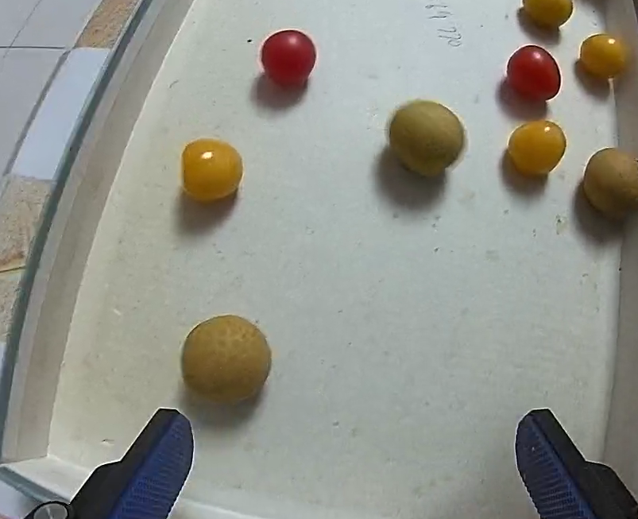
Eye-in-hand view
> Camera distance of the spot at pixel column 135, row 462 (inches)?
Approximately 3.5 in.
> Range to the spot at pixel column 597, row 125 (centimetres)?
Looks like 18.9 cm.
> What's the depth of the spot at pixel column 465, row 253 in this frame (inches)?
Depth: 6.7 in.
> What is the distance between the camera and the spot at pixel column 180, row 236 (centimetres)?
Looks like 17.2 cm.
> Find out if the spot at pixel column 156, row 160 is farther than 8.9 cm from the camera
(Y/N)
Y
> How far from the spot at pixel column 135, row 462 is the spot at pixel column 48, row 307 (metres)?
About 0.084 m.
